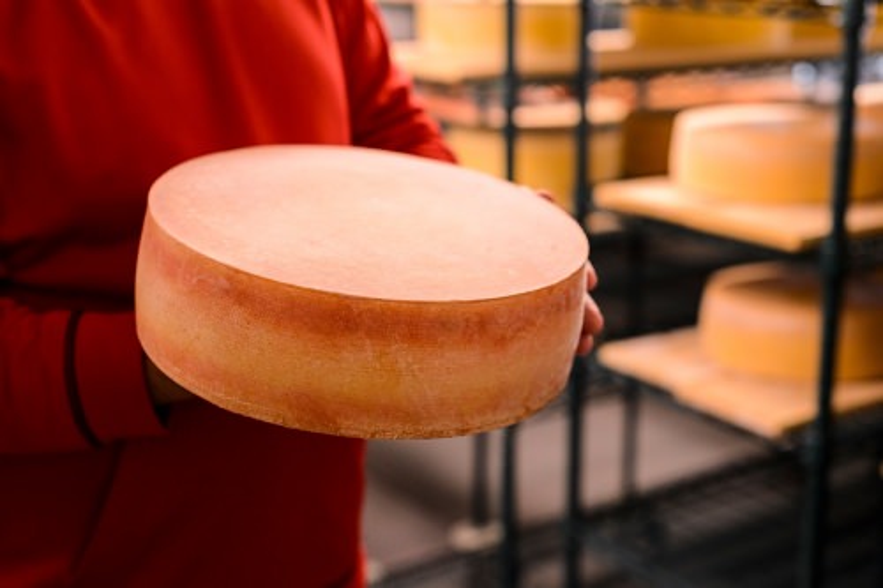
Input: Find the distance between pixel x=354, y=369 and the camera. Round it. Answer in a sentence.
Output: It's 1.2 m away.
Input: is pixel x=294, y=128 behind pixel x=475, y=315 depth-wise
(Y/N)
Output: Y
Input: camera to the knit sleeve cuff distance pls
Round it. Tell me briefly.
Output: Roughly 1.3 m.
